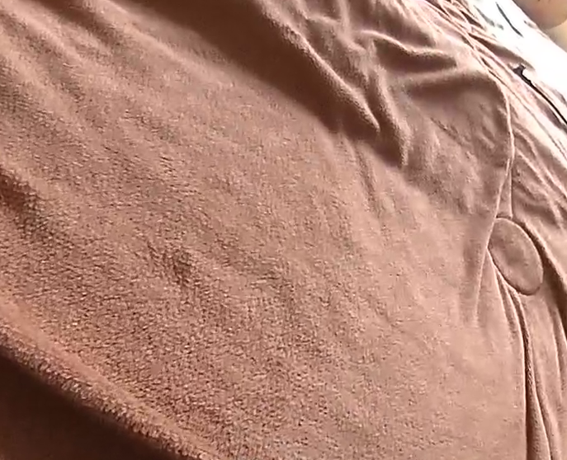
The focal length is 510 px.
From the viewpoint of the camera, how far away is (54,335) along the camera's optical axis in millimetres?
123

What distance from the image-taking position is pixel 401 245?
0.244 m

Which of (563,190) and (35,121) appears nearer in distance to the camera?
(35,121)

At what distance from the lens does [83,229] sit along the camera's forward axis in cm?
15.0

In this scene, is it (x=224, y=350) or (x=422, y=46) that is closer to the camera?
(x=224, y=350)

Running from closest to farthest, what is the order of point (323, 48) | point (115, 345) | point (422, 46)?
point (115, 345), point (323, 48), point (422, 46)

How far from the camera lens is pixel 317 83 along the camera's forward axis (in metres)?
0.279

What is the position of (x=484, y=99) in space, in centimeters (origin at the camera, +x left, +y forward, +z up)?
(-15.7, 37.6, 11.2)

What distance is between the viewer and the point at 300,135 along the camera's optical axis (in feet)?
0.829

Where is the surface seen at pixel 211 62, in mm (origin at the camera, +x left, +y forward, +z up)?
(35, 254, 89)

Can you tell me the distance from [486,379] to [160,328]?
6.24 inches

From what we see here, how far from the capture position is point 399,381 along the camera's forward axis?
18.6 centimetres

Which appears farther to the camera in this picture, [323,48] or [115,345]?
[323,48]

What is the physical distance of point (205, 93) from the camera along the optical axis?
0.232 m

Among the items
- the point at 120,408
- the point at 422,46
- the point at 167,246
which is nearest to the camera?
the point at 120,408

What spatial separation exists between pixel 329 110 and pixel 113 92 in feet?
0.406

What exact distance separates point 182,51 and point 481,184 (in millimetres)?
203

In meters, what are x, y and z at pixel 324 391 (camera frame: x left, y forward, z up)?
(-0.014, 0.162, -0.053)

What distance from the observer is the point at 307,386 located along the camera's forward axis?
15.9 centimetres

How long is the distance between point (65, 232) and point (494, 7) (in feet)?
3.062

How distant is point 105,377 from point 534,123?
44.1 centimetres

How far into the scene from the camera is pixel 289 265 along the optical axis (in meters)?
0.190

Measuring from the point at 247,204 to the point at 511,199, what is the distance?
0.223 metres
